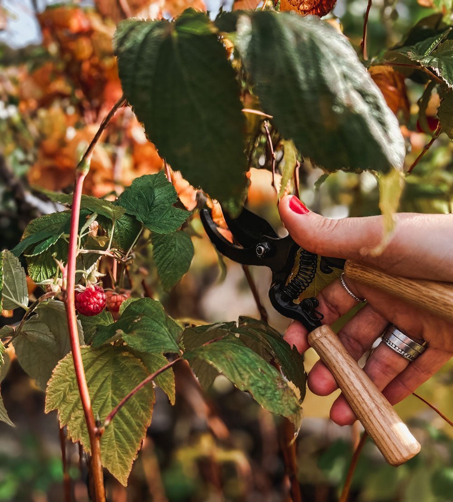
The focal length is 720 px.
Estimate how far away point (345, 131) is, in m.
0.246
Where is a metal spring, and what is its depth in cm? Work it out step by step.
Position in the image: (302, 274)
Endpoints: (292, 298), (312, 253)
Span in the image = √((312 − 292)² + (298 − 253)²) = 49 px
Actual span ≈ 2.7 cm
Depth = focal length × actual span ÷ span in the image = 720 × 2.7 ÷ 49 = 39.7 cm
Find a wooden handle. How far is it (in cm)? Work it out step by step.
Position in the image: (365, 399)
Endpoints: (316, 328), (408, 459)
Span in the image = √((408 − 316)² + (459 − 328)²) = 160 px
Actual span ≈ 8.0 cm
Depth = focal length × actual span ÷ span in the image = 720 × 8.0 ÷ 160 = 36.0 cm
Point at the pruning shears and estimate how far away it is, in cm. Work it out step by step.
Position in the image: (306, 313)
Endpoints: (242, 212), (412, 455)
Span in the image = √((412 − 242)² + (455 − 212)²) = 297 px
Actual span ≈ 15.8 cm
Depth = focal length × actual span ÷ span in the image = 720 × 15.8 ÷ 297 = 38.3 cm
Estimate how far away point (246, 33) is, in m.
0.254
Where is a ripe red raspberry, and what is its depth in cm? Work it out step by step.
Position in the image: (90, 300)
Endpoints: (78, 311), (103, 289)
Span in the image = √((103 − 78)² + (311 − 289)²) = 33 px
Actual span ≈ 1.5 cm
Depth = focal length × actual span ÷ span in the image = 720 × 1.5 ÷ 33 = 32.7 cm
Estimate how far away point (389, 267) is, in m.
0.370
